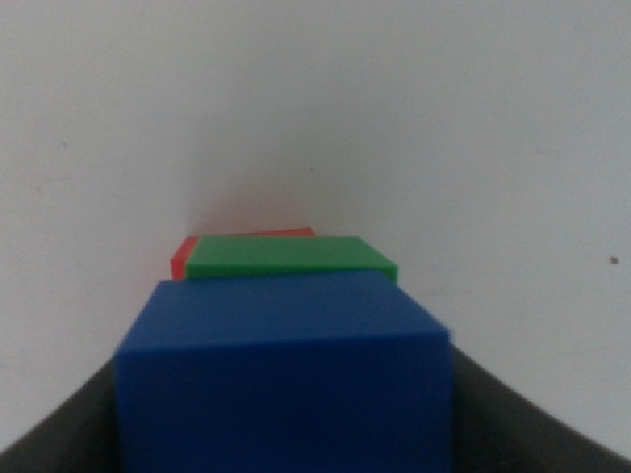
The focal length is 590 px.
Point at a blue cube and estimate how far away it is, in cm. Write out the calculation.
Pixel: (283, 369)
Opposite edges: (115, 371), (451, 371)
Span in pixels = 451 - 115 = 336 px
Physical span ~ 5.7 cm
Depth = focal length * physical span / span in pixels = 590 * 5.7 / 336 = 10.0 cm
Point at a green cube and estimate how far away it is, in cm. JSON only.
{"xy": [226, 255], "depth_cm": 18.6}
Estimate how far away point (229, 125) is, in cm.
23.6
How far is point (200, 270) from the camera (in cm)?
16.7
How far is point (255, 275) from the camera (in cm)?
16.3
